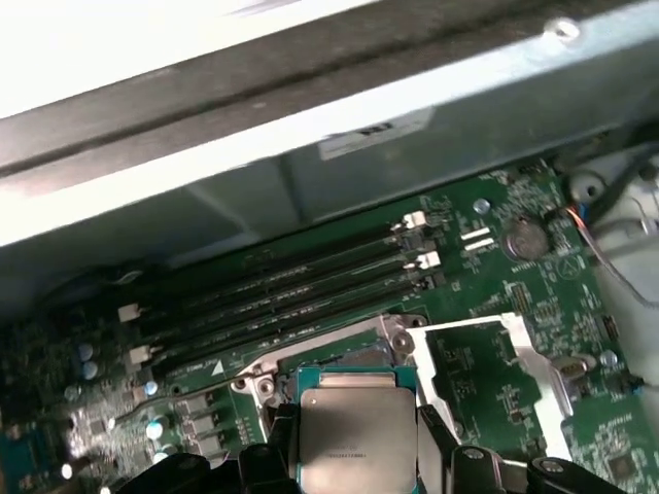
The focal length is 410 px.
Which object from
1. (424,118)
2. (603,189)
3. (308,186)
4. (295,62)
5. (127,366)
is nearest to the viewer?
(295,62)

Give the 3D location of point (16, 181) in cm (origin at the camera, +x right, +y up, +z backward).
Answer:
(-4.7, 1.1, -6.1)

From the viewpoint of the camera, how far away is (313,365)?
203 mm

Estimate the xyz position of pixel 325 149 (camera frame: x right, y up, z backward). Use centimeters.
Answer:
(-0.1, 2.6, -10.5)

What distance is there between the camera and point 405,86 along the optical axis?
2.45 inches

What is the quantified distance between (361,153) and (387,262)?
0.097 metres

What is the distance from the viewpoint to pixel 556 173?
218 mm

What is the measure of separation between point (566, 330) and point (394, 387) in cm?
11.4

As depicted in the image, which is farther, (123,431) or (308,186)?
(123,431)

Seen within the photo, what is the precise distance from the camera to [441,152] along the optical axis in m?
0.151

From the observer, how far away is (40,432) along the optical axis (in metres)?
0.200

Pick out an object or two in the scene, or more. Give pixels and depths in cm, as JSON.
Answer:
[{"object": "round silver coin battery", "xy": [527, 240], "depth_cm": 20.5}]

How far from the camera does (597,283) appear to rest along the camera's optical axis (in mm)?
223

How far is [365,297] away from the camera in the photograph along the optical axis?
20.4 cm

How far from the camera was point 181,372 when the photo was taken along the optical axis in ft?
0.667

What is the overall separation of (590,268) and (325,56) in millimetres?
205

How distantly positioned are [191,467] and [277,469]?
0.022 m

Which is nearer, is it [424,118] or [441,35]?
[441,35]
